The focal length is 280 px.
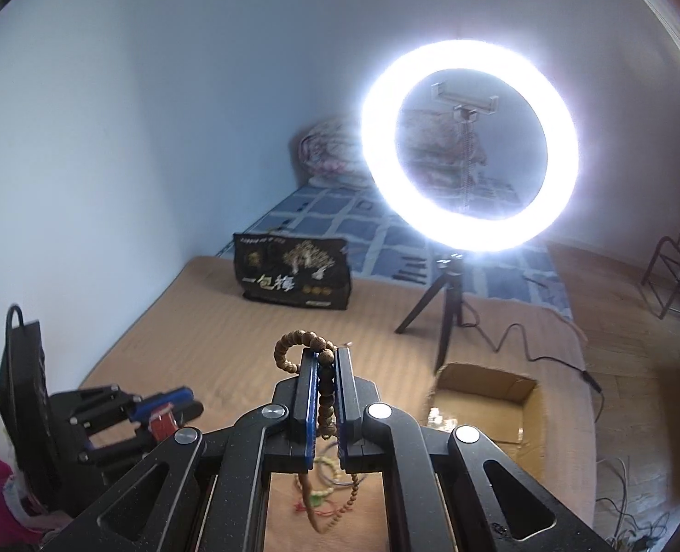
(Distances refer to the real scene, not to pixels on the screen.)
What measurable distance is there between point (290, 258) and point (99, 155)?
1.557 feet

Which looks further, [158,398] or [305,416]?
[158,398]

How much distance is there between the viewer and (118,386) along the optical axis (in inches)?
6.52

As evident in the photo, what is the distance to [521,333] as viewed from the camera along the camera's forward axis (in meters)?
0.466

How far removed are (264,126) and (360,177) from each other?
430mm

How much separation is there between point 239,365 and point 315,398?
0.419 meters

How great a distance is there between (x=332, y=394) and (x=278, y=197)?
3.508ft

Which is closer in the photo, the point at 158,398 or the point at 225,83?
the point at 158,398

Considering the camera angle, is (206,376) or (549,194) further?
(206,376)

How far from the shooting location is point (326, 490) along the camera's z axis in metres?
0.283

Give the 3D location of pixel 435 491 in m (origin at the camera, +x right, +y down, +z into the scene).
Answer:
(0.021, 0.045, 0.045)

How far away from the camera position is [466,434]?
0.063 metres

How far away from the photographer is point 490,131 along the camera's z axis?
3.879ft

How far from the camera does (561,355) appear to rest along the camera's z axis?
41.2cm

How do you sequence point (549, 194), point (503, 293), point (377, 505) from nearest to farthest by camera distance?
point (549, 194)
point (377, 505)
point (503, 293)

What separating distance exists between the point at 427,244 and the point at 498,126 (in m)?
0.980

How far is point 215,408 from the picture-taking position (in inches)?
15.17

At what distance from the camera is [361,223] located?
881mm

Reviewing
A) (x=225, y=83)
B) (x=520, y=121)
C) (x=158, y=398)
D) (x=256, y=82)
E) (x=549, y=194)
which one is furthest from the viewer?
(x=520, y=121)

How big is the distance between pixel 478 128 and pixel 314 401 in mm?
1561

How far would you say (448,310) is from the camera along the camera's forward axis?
1.306 ft

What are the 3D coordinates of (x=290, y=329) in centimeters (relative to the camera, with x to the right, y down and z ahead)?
(-9.4, 10.1, 52.5)

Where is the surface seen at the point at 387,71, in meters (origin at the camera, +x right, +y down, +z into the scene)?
(0.056, -0.227, 0.251)
